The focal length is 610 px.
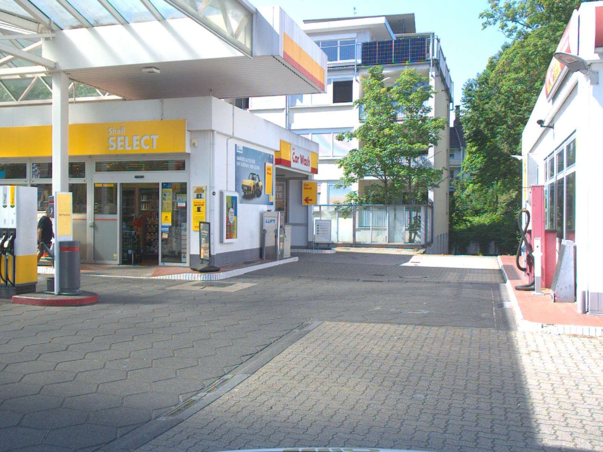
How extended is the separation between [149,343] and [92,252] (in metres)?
9.96

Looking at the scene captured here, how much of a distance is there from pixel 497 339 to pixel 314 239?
17300 millimetres

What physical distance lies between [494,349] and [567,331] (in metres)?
1.62

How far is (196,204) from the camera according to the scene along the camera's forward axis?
51.5 ft

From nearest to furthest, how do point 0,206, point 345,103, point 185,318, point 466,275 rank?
point 185,318, point 0,206, point 466,275, point 345,103

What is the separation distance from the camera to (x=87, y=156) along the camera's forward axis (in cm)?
1664

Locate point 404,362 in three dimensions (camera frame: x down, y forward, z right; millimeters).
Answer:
(1403, 6566, 1114)

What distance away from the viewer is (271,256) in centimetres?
1917

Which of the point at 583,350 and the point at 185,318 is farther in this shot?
the point at 185,318

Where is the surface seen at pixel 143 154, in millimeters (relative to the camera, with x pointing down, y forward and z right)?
(-1810, 16105, -4180)

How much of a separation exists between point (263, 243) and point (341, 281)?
5.63 metres

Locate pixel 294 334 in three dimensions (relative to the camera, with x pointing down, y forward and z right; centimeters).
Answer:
(138, 813, -9)

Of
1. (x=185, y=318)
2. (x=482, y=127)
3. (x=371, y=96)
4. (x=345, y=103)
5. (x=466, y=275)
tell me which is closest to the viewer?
(x=185, y=318)

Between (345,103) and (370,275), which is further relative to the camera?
(345,103)

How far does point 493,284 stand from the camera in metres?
14.0

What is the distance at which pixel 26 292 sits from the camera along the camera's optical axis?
10.7 metres

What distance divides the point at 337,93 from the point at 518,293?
1108 inches

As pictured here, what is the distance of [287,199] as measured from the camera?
83.9 ft

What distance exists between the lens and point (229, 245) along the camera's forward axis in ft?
55.3

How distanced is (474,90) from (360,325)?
36873 millimetres

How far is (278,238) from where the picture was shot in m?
19.0

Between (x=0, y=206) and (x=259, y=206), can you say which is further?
(x=259, y=206)

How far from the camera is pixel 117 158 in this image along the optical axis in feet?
53.6
